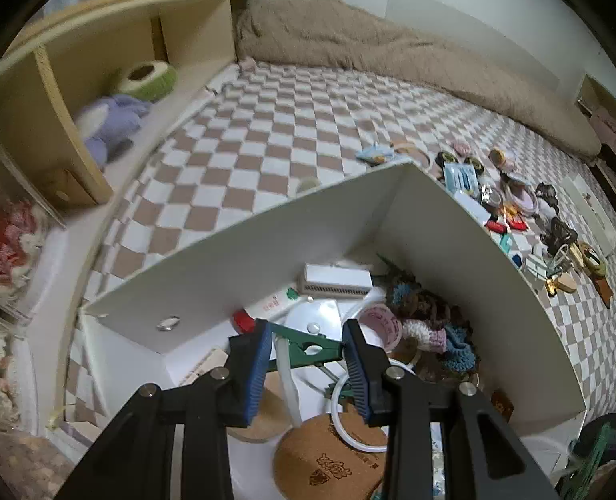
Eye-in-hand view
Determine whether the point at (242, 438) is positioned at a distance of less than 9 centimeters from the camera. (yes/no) no
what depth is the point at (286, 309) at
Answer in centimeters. 21.4 centimeters
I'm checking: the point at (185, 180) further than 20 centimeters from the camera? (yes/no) yes
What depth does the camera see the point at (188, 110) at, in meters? 0.404 meters
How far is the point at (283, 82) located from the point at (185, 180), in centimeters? 41.8 centimeters
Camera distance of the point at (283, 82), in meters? 0.528 meters
